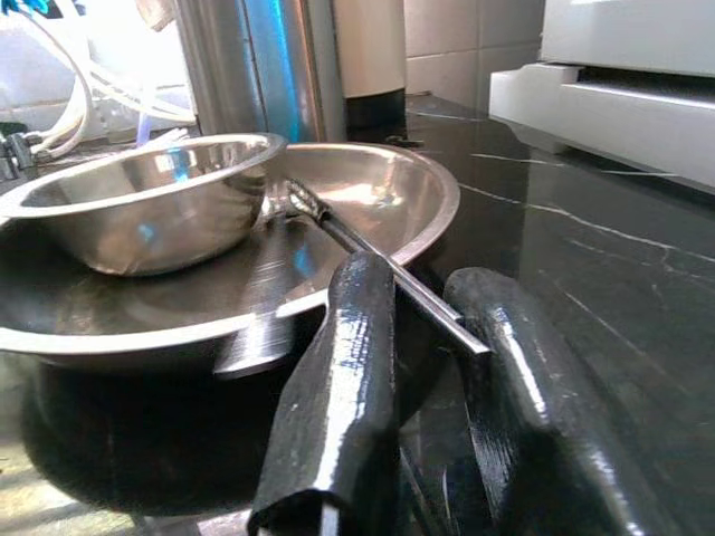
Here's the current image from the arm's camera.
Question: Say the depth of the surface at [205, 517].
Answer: 10.0cm

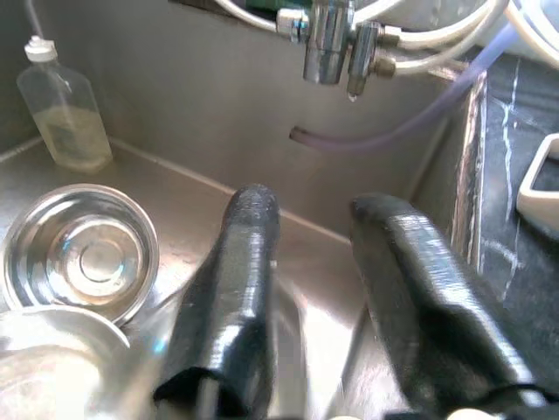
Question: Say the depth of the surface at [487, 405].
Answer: 6.1cm

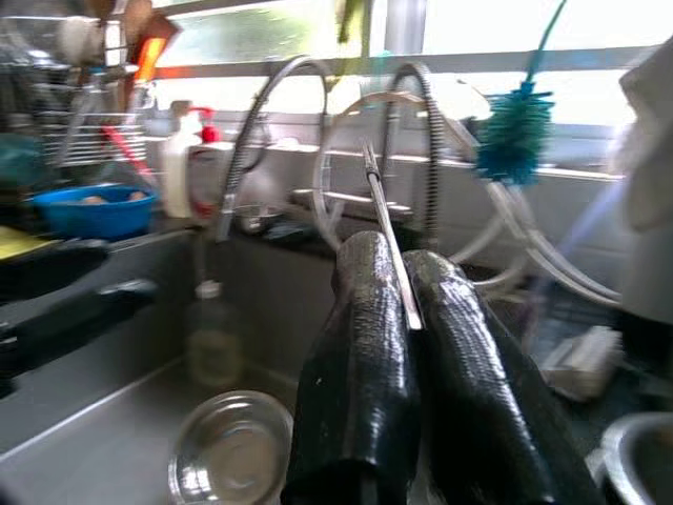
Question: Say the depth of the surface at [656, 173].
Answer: 31.7cm

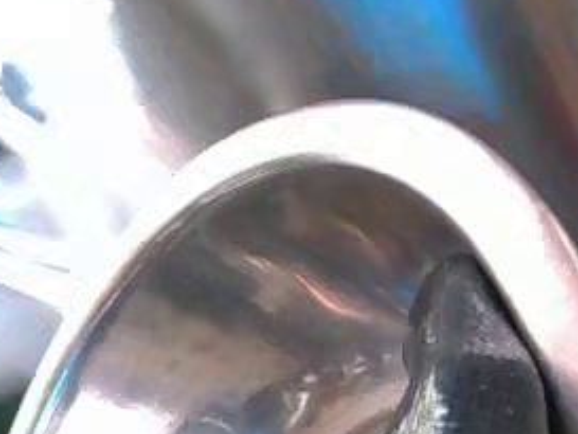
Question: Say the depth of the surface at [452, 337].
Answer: 7.0cm

